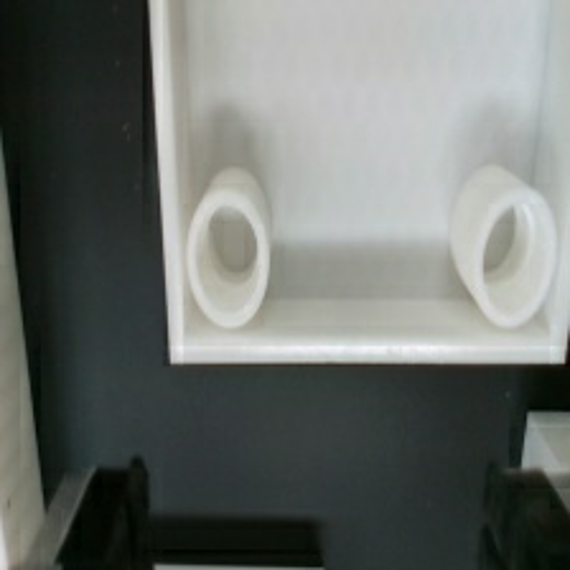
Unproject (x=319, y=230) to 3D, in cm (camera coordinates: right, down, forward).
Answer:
(1.4, -1.3, 18.2)

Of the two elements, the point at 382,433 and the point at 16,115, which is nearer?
the point at 16,115

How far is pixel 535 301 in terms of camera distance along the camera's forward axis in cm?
16.3

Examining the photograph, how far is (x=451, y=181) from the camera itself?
0.179 metres

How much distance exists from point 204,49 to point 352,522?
0.152 meters

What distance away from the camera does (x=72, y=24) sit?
0.168 metres

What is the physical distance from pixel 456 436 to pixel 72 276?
193 mm

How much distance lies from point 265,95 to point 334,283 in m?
0.057

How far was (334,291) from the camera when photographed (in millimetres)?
187

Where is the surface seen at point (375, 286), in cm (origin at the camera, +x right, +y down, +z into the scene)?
(4.0, 0.1, 18.7)

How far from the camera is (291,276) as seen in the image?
186mm

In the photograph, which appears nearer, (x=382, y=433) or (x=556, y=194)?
(x=556, y=194)

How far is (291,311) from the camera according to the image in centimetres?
17.8

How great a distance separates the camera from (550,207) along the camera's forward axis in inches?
6.70

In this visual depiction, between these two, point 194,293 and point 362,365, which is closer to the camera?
point 194,293

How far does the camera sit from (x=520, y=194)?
157 millimetres

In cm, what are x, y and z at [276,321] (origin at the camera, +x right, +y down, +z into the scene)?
(-0.6, 1.0, 17.2)

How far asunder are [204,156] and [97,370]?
0.082 m

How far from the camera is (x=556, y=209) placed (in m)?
0.168

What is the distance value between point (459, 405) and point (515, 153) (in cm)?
7.3

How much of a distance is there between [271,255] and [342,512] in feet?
0.292
